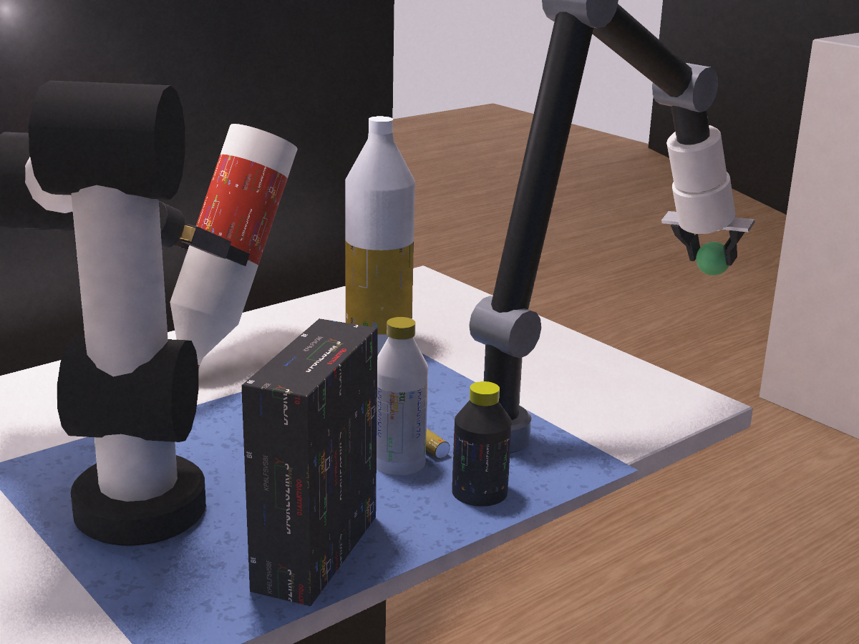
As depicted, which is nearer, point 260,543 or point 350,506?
point 260,543

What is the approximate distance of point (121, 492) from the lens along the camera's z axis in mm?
1117

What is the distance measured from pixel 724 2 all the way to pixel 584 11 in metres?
4.854

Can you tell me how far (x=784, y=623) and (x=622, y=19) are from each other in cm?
174.1

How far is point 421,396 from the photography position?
1.223 m

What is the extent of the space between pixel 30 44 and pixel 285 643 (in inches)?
33.16

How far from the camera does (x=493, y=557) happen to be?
2756mm

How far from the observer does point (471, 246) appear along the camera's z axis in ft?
15.926

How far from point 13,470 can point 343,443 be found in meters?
0.414

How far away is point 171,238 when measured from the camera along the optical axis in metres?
1.294

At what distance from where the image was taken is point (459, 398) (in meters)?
1.424

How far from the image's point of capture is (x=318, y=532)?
1.022 meters

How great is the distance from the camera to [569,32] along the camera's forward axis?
46.69 inches

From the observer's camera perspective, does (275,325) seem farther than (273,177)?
Yes

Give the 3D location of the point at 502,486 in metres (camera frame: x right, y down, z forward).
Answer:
(0.076, 0.170, 1.197)

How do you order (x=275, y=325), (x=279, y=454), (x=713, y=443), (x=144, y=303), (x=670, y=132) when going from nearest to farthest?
(x=279, y=454) → (x=144, y=303) → (x=713, y=443) → (x=275, y=325) → (x=670, y=132)

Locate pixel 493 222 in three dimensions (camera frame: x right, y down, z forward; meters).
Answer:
(0.285, -0.441, 5.161)

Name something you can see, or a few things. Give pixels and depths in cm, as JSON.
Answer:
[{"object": "bottle", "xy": [482, 448], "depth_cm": 116.8}, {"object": "box", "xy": [310, 458], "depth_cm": 97.7}]
